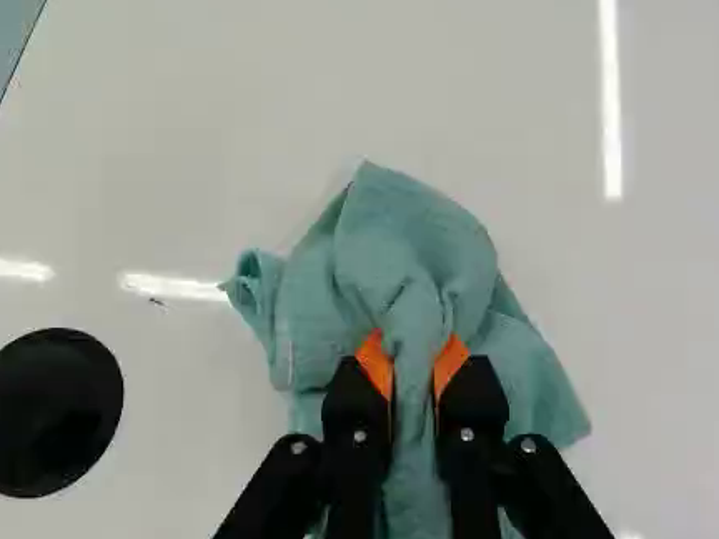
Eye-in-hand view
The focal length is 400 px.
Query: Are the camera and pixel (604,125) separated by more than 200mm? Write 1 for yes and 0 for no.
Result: 1
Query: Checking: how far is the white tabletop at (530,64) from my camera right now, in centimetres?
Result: approx. 28.1cm
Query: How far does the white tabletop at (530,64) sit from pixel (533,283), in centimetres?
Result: approx. 16.8cm
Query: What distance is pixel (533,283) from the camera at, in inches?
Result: approx. 9.2in
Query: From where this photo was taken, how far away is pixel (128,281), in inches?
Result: approx. 10.1in
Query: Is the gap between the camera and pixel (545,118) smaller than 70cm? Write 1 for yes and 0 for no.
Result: 1
